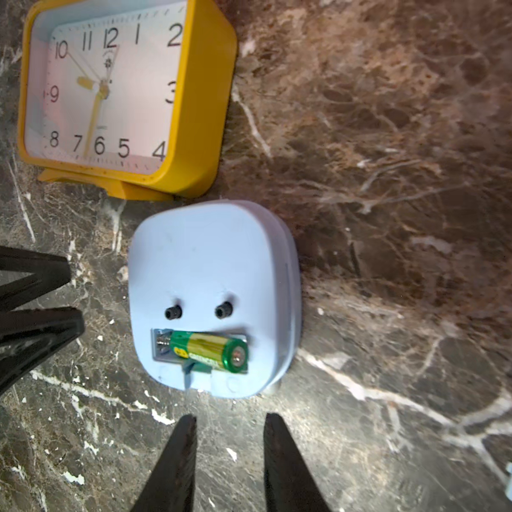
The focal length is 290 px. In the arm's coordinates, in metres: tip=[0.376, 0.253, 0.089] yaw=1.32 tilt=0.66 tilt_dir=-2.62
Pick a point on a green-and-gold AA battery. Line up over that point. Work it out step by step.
Green-and-gold AA battery: pixel (215, 350)
Spot straight below the gripper: (267, 386)
Offset right in the image ≈ -0.021 m
Offset up in the image ≈ 0.014 m
Image right, in the arm's axes = (cos(yaw), sin(yaw)) = (cos(1.32), sin(1.32)) = (0.248, 0.969)
Image up, in the arm's axes = (-sin(yaw), cos(yaw)) = (-0.969, 0.248)
Move = offset right × image right + offset up × image up = -0.021 × (0.248, 0.969) + 0.014 × (-0.969, 0.248) = (-0.019, -0.017) m
Goal = tip + move = (0.376, 0.253) + (-0.019, -0.017) = (0.357, 0.236) m
Length of the move = √((-0.019)² + (-0.017)²) = 0.025 m
Already lined up (within 0.02 m)? 0.025 ≥ 0.02, so no
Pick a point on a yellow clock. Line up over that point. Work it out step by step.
Yellow clock: pixel (126, 75)
Spot straight below the gripper: (267, 386)
Offset right in the image ≈ -0.090 m
Offset up in the image ≈ 0.153 m
Image right, in the arm's axes = (cos(yaw), sin(yaw)) = (cos(1.32), sin(1.32)) = (0.248, 0.969)
Image up, in the arm's axes = (-sin(yaw), cos(yaw)) = (-0.969, 0.248)
Move = offset right × image right + offset up × image up = -0.090 × (0.248, 0.969) + 0.153 × (-0.969, 0.248) = (-0.171, -0.049) m
Goal = tip + move = (0.376, 0.253) + (-0.171, -0.049) = (0.205, 0.204) m
Length of the move = √((-0.171)² + (-0.049)²) = 0.178 m
Already lined up (within 0.02 m)? 0.178 ≥ 0.02, so no
